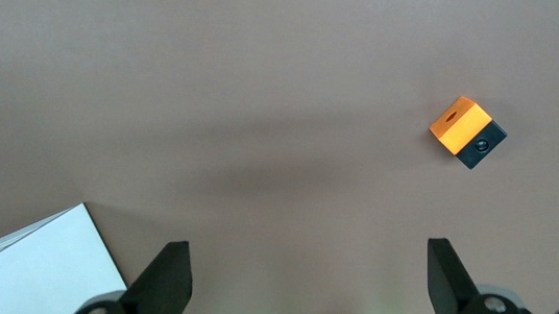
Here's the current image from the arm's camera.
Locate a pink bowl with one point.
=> I'd need a view that shows the pink bowl, and this one doesn't.
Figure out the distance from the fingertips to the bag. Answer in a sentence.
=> I can't see the bag here.
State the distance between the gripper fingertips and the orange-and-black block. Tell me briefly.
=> 44.1 cm from the fingertips.
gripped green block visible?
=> No.
